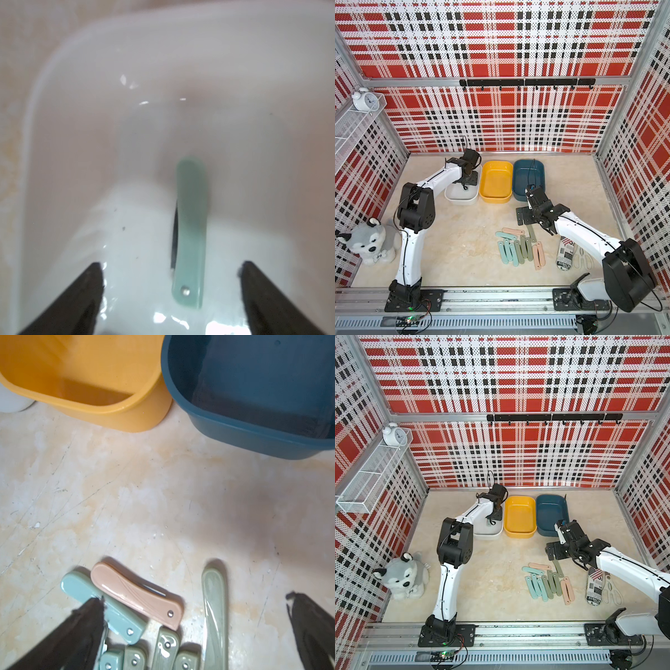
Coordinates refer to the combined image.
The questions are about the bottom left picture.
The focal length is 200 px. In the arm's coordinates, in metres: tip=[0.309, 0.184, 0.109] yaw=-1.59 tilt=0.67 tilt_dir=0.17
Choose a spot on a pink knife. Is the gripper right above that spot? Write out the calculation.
Pink knife: pixel (136, 595)
Going straight down, the gripper lands at: (208, 578)
Gap right in the image ≈ -0.071 m
Gap up in the image ≈ -0.016 m
Image right, in the arm's axes = (cos(yaw), sin(yaw)) = (cos(-1.59), sin(-1.59)) = (-0.019, -1.000)
Image up, in the arm's axes = (-sin(yaw), cos(yaw)) = (1.000, -0.019)
Move = gap right · image right + gap up · image up = -0.071 · (-0.019, -1.000) + (-0.016) · (1.000, -0.019) = (-0.015, 0.071) m
New position = tip + move = (0.309, 0.184) + (-0.015, 0.071) = (0.294, 0.255) m
Length of the move = √((-0.015)² + 0.071²) = 0.073 m
Lined up (within 0.02 m)? 0.073 ≥ 0.02, so no
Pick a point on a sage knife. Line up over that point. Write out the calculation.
Sage knife: pixel (213, 616)
Going straight down, the gripper lands at: (208, 578)
Gap right in the image ≈ 0.004 m
Gap up in the image ≈ -0.033 m
Image right, in the arm's axes = (cos(yaw), sin(yaw)) = (cos(-1.59), sin(-1.59)) = (-0.019, -1.000)
Image up, in the arm's axes = (-sin(yaw), cos(yaw)) = (1.000, -0.019)
Move = gap right · image right + gap up · image up = 0.004 · (-0.019, -1.000) + (-0.033) · (1.000, -0.019) = (-0.033, -0.003) m
New position = tip + move = (0.309, 0.184) + (-0.033, -0.003) = (0.276, 0.181) m
Length of the move = √((-0.033)² + (-0.003)²) = 0.033 m
Lined up before the move (within 0.02 m)? 0.033 ≥ 0.02, so no
